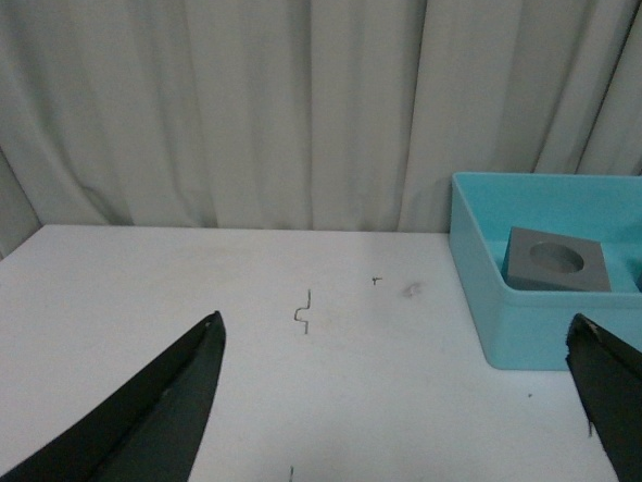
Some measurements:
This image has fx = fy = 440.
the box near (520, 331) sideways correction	14cm to the right
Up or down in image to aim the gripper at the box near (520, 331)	Down
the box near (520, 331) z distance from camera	38cm
